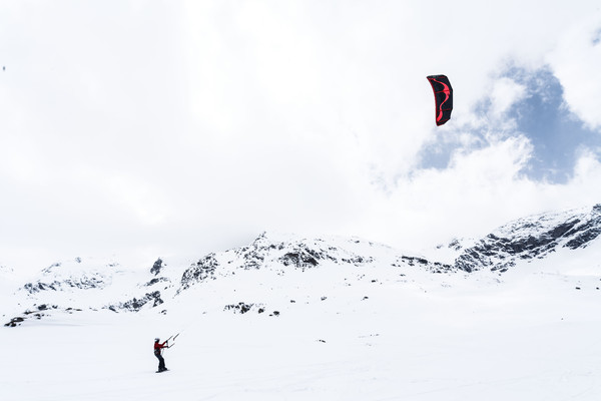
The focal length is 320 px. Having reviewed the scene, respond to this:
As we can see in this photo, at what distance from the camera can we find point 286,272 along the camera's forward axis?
7525 cm

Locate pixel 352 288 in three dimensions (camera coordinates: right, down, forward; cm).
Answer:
(676, 1149, 4159)

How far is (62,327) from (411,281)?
39.2 meters

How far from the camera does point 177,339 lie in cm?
2344

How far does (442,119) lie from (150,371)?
18.2m

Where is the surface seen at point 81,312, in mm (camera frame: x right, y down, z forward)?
(-21923, 11187, 31781)

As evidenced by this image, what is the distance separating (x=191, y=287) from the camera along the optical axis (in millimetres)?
72875

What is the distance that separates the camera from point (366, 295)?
115 ft

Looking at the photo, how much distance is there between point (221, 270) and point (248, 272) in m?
8.01

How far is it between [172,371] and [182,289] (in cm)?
7098

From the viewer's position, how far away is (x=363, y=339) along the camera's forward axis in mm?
19922

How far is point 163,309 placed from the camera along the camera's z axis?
181ft

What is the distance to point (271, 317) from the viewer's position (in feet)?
112

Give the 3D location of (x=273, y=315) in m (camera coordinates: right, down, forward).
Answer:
(-2.92, 12.62, 34.91)

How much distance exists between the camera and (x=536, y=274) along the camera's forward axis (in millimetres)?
36812

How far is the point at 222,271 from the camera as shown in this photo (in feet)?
258
